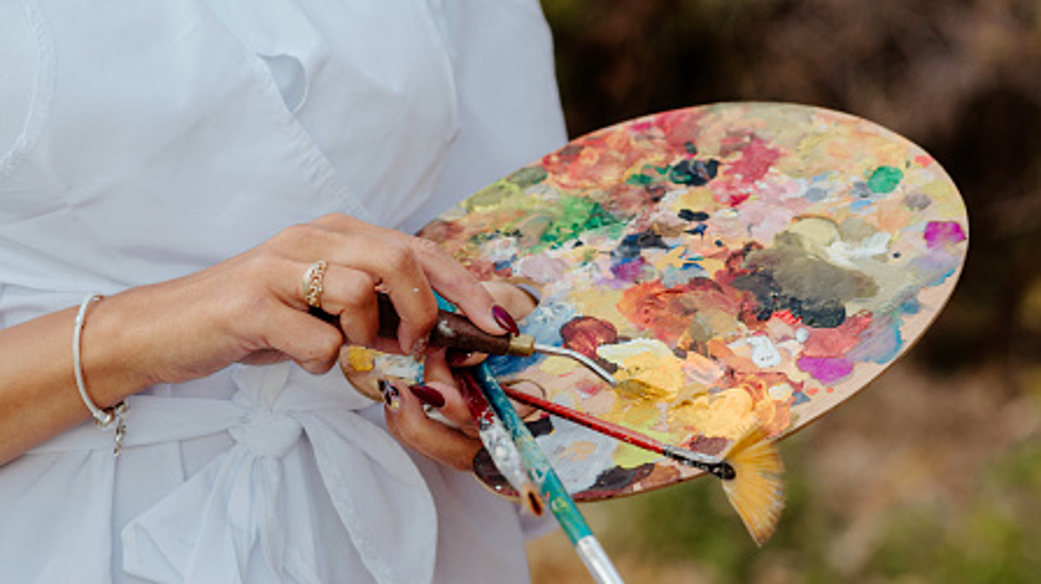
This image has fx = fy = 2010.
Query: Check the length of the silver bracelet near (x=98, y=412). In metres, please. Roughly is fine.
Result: About 0.07 metres
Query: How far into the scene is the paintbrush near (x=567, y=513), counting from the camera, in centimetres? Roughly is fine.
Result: About 74 centimetres
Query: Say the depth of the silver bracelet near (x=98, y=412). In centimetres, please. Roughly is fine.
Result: About 85 centimetres
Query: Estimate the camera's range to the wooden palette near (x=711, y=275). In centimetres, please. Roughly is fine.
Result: About 91 centimetres
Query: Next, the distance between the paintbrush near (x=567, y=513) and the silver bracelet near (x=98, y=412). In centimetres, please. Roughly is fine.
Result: About 23 centimetres
